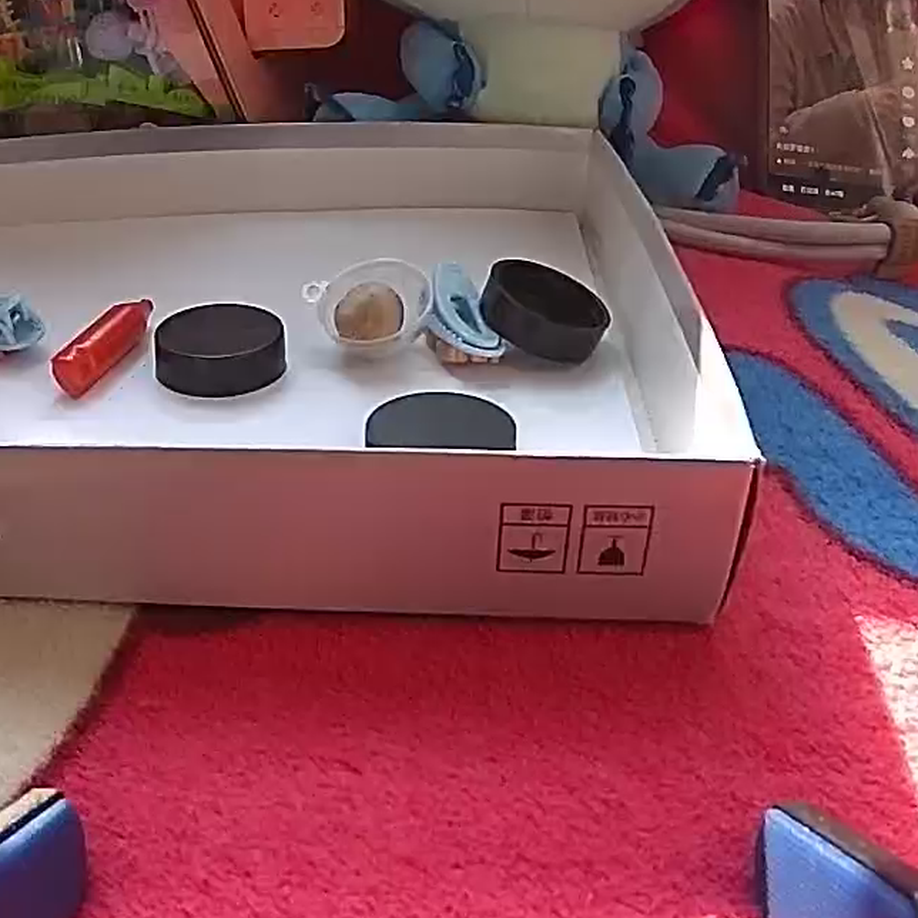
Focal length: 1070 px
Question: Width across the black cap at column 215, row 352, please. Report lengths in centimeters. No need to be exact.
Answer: 3 centimeters.

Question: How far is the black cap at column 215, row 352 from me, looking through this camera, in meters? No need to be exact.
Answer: 0.25 meters.

